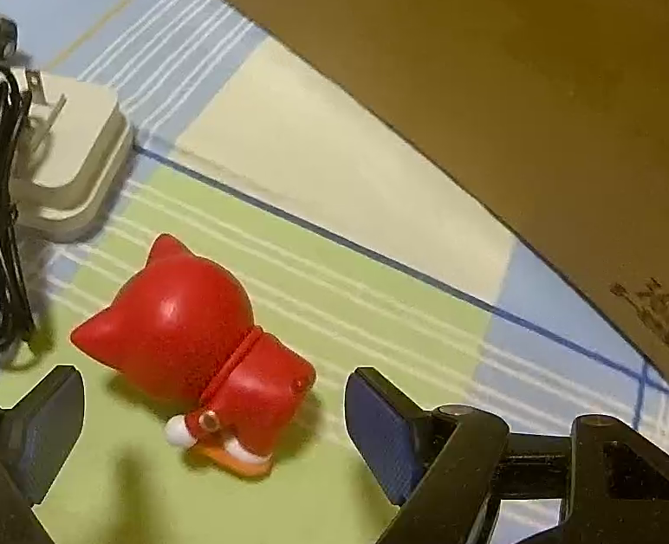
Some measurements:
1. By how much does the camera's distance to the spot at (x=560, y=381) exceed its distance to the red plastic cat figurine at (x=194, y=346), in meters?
0.062
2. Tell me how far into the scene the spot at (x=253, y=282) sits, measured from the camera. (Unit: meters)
0.234
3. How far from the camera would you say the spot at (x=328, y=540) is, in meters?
0.191
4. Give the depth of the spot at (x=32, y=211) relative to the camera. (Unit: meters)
0.210
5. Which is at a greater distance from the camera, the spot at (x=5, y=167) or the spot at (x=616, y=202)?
spot at (x=616, y=202)
